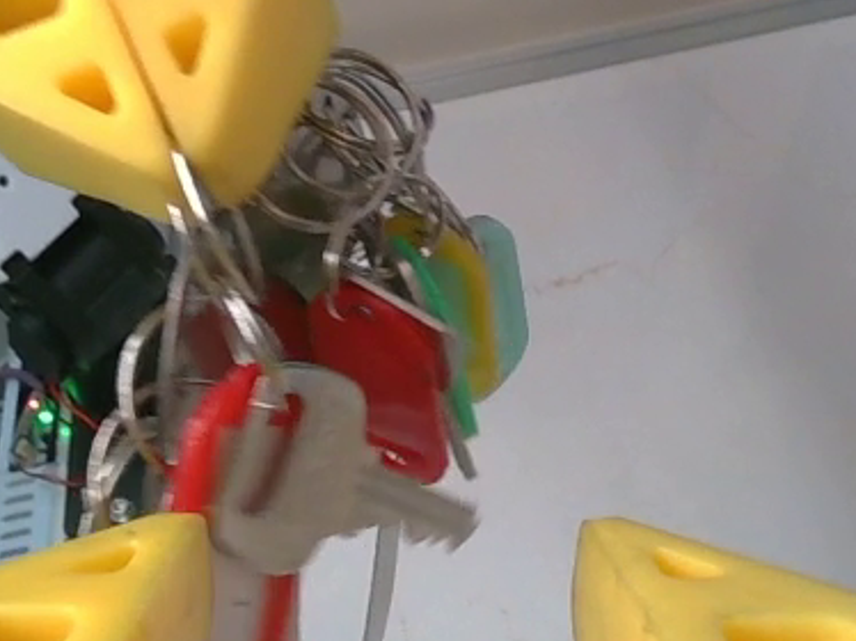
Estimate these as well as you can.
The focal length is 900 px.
**Question:** Straight-line distance, gripper fingertips to the plain silver key near <330, 481>? A rough figure will do.
**Answer:** 0.02 metres

